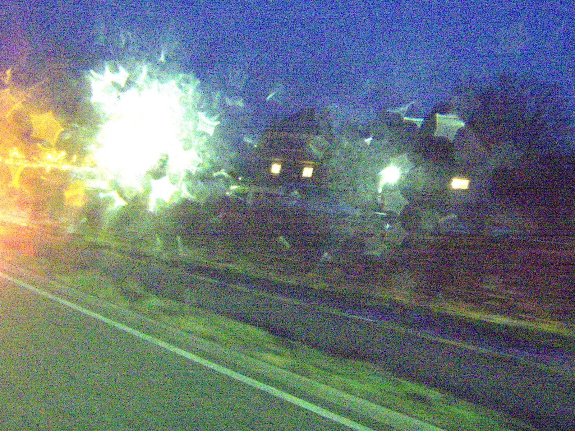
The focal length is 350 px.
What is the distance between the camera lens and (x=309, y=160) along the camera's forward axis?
38845mm

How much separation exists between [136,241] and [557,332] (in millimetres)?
14168

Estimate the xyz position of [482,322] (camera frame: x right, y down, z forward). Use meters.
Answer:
(5.75, 3.04, 10.76)

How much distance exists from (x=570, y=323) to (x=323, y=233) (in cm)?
736

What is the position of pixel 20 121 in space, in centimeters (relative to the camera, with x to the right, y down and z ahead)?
(-3237, -1099, 4139)

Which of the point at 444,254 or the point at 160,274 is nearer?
the point at 160,274

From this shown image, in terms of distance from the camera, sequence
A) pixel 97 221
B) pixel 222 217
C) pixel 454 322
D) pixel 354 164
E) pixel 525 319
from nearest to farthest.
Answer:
pixel 454 322, pixel 525 319, pixel 222 217, pixel 97 221, pixel 354 164

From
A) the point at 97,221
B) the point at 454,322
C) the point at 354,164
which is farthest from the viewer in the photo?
the point at 354,164

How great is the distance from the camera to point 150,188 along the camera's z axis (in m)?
16.3

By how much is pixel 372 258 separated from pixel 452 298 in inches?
104

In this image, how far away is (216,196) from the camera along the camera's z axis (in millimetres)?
15787

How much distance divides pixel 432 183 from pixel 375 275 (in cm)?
2247

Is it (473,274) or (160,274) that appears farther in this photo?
(473,274)

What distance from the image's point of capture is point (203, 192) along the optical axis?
631 inches

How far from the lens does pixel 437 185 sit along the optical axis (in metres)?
31.5

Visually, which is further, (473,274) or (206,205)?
(206,205)

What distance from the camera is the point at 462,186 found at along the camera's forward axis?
4087cm

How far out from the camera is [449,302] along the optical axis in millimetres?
11133

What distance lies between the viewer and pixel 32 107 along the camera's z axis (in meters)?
41.1

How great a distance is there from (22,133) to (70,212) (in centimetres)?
3981

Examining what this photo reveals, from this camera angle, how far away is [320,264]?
12.1m

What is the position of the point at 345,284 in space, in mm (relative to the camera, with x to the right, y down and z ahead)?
(1891, 2204, 11817)

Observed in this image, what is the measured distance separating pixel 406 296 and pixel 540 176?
20.5 meters
